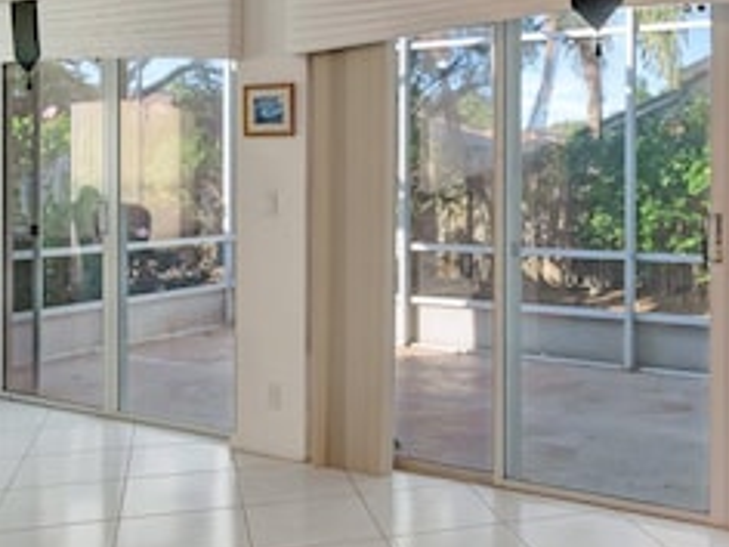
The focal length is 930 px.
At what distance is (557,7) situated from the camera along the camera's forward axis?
3.40m

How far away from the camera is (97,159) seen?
5389 millimetres

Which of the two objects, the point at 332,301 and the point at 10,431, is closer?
the point at 332,301

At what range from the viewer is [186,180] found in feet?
17.0

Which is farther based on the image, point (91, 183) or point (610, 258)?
point (91, 183)

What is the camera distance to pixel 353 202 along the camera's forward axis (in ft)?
13.7

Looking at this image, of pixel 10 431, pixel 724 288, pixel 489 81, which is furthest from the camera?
pixel 10 431

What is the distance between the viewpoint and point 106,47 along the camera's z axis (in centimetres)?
485

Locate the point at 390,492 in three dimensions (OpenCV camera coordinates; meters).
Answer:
(0.13, 0.89, 3.93)

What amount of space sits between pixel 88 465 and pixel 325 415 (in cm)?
109

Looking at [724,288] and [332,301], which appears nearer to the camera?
[724,288]

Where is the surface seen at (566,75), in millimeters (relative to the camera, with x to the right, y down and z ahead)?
(847, -823, 3735)

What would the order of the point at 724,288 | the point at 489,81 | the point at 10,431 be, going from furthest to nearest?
the point at 10,431 → the point at 489,81 → the point at 724,288

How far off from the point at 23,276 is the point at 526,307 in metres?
3.30

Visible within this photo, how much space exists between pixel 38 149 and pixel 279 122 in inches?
79.6

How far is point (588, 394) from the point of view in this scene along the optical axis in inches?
158

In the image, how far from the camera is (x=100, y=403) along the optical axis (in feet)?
17.9

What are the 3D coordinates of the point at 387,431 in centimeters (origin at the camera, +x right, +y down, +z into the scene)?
(12, 68, 416)

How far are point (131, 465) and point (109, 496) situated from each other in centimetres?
44

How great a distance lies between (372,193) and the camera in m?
4.12

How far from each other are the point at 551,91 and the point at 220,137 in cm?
195

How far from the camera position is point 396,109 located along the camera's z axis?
4102 mm

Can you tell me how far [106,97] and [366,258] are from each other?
2055mm
